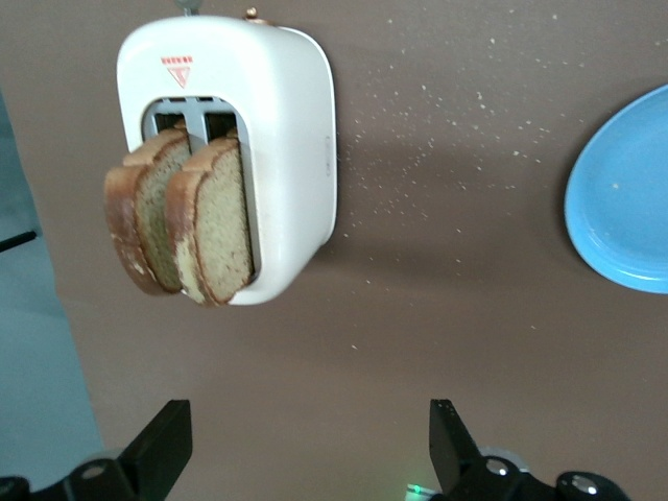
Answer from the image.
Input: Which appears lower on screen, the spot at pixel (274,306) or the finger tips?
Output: The finger tips.
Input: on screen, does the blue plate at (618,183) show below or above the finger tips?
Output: Above.
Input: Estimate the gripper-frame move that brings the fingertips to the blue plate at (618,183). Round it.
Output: Right: 28 cm; up: 11 cm; forward: 23 cm.
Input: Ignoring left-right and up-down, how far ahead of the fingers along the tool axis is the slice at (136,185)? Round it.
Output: 9 cm.
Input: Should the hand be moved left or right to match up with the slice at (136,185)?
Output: Left.
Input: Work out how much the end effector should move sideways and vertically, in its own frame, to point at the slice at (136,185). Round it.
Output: Left: 11 cm; up: 10 cm.
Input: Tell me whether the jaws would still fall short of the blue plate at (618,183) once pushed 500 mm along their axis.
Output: No.
